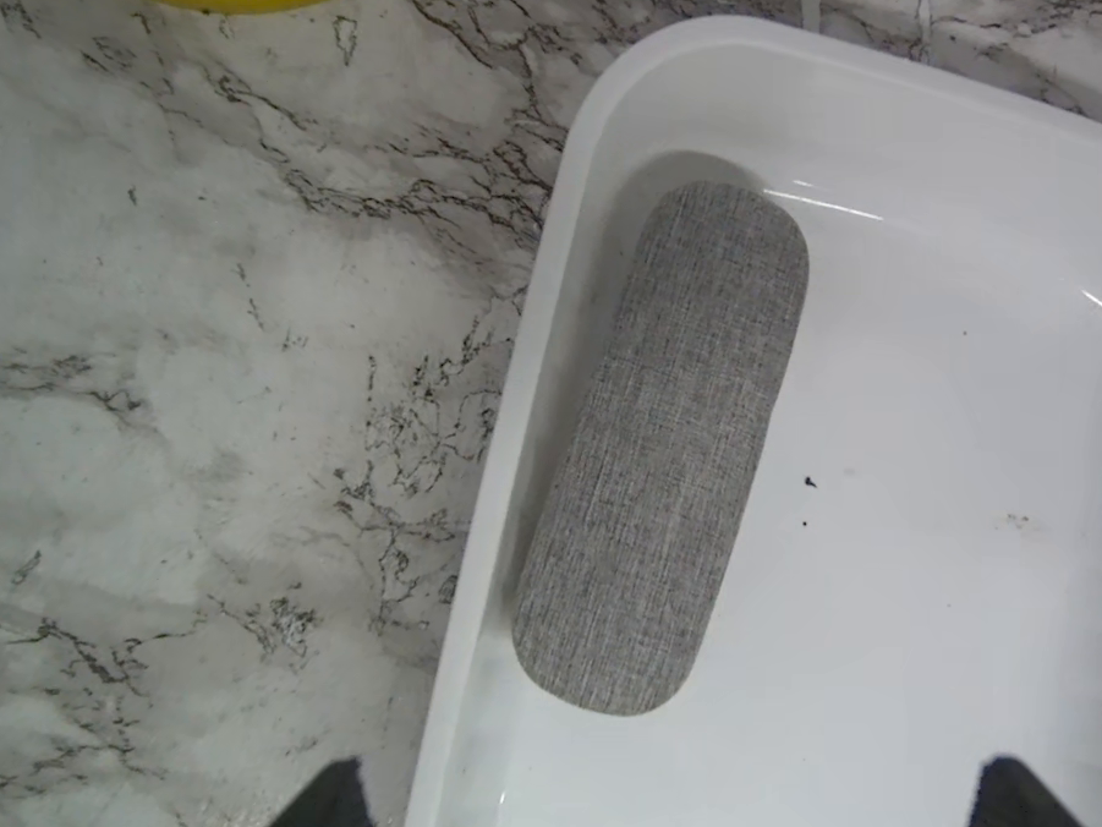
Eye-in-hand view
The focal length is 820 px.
Which has the larger distance to the camera, the grey case @ x=659, y=442 or the white tray @ x=980, y=543? -> the white tray
is the grey case @ x=659, y=442 thinner than 30 mm across
Yes or no? -> no
